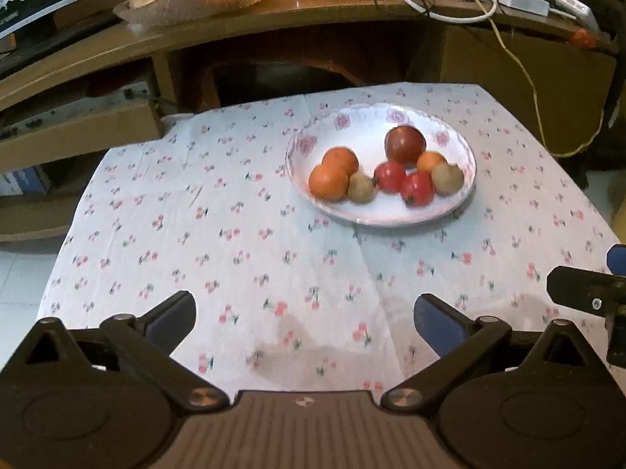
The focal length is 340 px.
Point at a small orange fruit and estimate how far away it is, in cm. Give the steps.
Pixel: (328, 180)
Edge pixels: (309, 177), (347, 187)
Size in pixels = √((347 - 309)² + (187 - 177)²) = 39 px
Actual size ≈ 3.4 cm
Distance from the camera = focal length · actual size / size in pixels = 340 · 3.4 / 39 = 29.6 cm
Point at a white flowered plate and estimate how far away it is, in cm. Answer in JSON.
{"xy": [361, 129], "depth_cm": 37.4}
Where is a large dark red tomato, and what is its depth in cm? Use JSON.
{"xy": [404, 141], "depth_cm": 31.2}
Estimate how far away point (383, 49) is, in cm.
56.4
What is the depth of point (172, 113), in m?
0.451
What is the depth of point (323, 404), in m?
0.058
